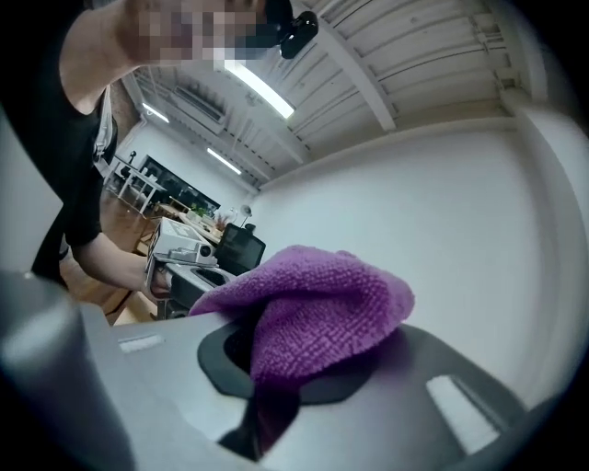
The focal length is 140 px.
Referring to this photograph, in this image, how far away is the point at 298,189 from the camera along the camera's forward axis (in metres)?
2.36

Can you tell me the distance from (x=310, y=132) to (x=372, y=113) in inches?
41.55

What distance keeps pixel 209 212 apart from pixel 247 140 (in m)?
2.46

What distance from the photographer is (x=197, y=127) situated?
3.00 meters

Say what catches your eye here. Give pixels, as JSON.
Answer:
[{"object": "cloth", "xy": [322, 303]}]

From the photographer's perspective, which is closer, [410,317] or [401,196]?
[410,317]

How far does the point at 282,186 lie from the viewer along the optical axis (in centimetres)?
309.9

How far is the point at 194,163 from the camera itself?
359.4cm

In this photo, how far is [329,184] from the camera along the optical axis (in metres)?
1.77

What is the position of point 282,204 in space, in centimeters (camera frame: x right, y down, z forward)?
(-22.0, -49.5, 260.0)

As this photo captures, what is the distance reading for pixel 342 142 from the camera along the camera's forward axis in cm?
175.1

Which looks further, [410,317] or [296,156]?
[296,156]

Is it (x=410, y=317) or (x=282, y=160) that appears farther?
(x=282, y=160)

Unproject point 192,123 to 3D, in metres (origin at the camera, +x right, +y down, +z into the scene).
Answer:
(-2.876, -3.060, 2.877)

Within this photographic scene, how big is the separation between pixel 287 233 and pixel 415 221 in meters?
1.55

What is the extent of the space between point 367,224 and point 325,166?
138.5 cm

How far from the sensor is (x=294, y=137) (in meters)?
2.28

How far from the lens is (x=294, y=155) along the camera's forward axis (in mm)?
2384
